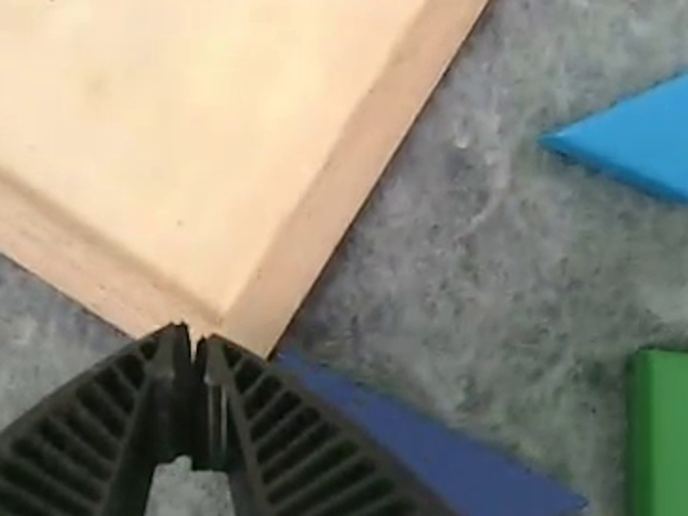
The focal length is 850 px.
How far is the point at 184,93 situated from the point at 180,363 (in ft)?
0.207

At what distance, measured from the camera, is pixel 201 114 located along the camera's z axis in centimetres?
16.1

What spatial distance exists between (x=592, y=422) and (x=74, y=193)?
11.0cm

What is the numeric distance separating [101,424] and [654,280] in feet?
0.395

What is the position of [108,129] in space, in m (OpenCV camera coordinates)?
(-0.044, -0.024, 0.157)

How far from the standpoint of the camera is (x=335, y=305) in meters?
0.165

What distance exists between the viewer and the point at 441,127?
0.173 metres

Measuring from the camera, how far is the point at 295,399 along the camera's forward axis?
0.366 ft

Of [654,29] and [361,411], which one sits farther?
[654,29]

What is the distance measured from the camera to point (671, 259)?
0.597 feet

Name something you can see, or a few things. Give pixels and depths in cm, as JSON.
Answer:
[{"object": "tray", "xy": [388, 106], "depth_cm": 16.7}]

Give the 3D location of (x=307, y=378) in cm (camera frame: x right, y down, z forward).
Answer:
(-0.7, 2.2, 15.7)

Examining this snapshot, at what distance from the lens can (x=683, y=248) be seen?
18.3 centimetres

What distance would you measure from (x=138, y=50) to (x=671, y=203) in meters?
0.112

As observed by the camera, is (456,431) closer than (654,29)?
Yes

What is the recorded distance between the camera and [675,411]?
0.171 m

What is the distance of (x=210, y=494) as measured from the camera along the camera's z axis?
156 mm
